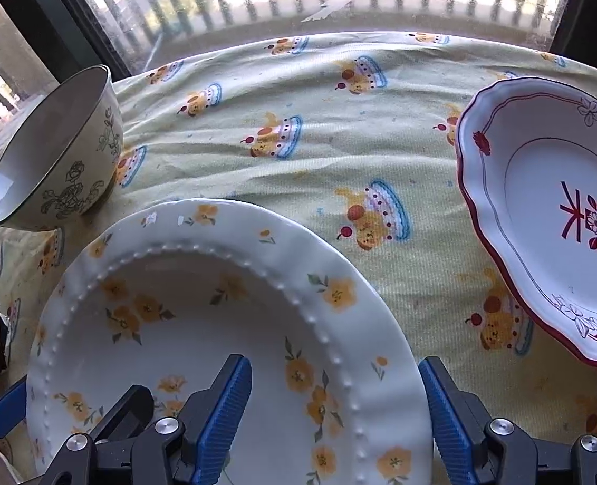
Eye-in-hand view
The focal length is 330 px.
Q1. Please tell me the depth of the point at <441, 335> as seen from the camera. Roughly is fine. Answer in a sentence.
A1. From where the picture was taken, the point at <441, 335> is about 13 centimetres away.

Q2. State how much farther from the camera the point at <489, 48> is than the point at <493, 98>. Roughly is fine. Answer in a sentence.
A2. The point at <489, 48> is farther from the camera than the point at <493, 98> by 6 centimetres.

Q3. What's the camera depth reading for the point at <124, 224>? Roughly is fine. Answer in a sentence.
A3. The distance from the camera to the point at <124, 224> is 14 centimetres.

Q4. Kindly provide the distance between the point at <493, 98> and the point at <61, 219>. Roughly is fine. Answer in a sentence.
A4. The straight-line distance between the point at <493, 98> and the point at <61, 219> is 26 centimetres.

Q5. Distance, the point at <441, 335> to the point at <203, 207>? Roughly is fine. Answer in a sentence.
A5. The direct distance between the point at <441, 335> and the point at <203, 207> works out to 12 centimetres.

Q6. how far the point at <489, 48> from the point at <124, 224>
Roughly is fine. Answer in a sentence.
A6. Measured in 3D, the distance from the point at <489, 48> to the point at <124, 224> is 29 centimetres.

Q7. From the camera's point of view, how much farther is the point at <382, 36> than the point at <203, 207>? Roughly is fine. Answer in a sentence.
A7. The depth of the point at <382, 36> minus the depth of the point at <203, 207> comes out to 9 centimetres.

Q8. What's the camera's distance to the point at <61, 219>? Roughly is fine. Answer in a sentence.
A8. In camera coordinates, the point at <61, 219> has a depth of 16 centimetres.

